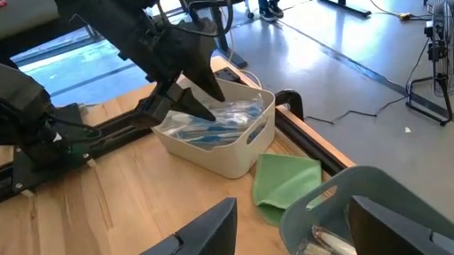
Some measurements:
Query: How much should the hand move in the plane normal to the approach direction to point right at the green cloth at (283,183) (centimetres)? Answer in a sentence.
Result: It's 0.8cm right and 12.6cm down.
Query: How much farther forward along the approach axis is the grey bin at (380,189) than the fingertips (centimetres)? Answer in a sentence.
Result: It's 20.7cm.
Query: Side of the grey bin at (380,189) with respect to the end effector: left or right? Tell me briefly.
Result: Easy: right.
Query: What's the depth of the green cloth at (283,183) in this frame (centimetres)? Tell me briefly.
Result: 41.5cm from the camera.
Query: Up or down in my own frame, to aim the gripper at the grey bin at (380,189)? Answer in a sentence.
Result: Move down.
